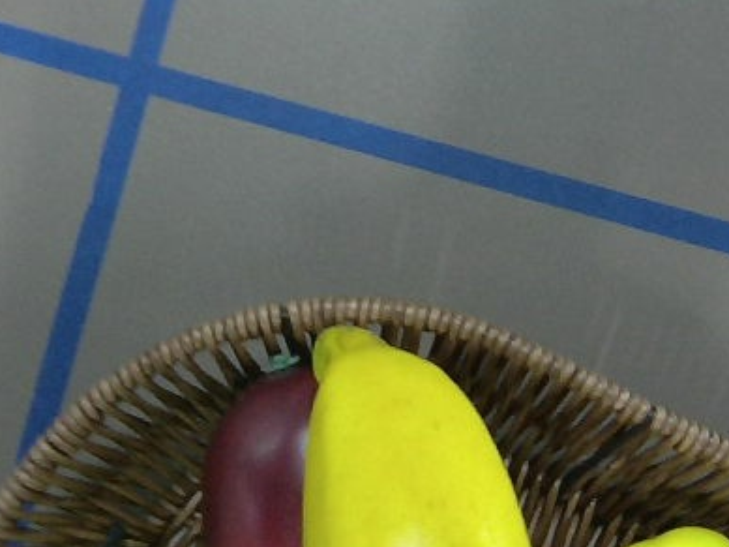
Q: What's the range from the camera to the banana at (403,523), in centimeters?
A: Somewhere near 14.0 cm.
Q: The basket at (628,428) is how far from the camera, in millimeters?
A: Looks like 249 mm.
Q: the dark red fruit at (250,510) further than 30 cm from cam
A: No
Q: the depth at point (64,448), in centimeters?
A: About 24.8 cm.
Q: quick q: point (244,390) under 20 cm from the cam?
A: No
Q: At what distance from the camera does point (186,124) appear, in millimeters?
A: That's 286 mm.
